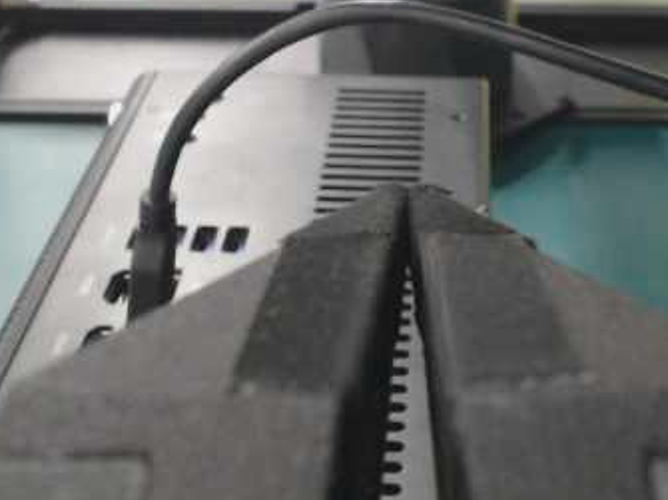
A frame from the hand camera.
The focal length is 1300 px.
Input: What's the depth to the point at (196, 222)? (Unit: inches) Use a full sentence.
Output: The distance between the lens and the point at (196, 222) is 14.0 inches.
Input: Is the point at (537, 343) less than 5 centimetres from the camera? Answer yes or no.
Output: no
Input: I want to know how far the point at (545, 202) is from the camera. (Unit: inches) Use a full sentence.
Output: The camera sees the point at (545, 202) at a depth of 29.0 inches.
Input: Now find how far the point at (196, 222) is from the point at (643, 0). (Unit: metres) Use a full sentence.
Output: In the real scene, the point at (643, 0) and the point at (196, 222) are separated by 0.775 metres, point to point.
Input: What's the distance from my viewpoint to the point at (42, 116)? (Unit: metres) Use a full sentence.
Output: The range from the camera to the point at (42, 116) is 0.824 metres.
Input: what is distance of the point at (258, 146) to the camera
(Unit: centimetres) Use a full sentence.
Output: From the viewpoint of this photo, the point at (258, 146) is 39.5 centimetres away.
